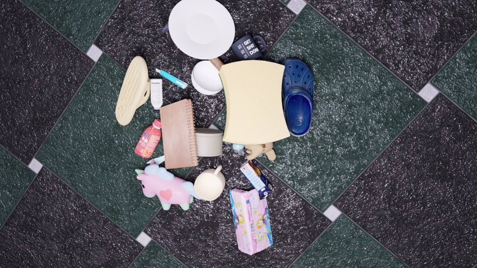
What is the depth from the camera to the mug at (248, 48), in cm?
109.4
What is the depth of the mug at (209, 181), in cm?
116.9
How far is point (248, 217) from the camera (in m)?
1.17
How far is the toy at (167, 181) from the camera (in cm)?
118.4
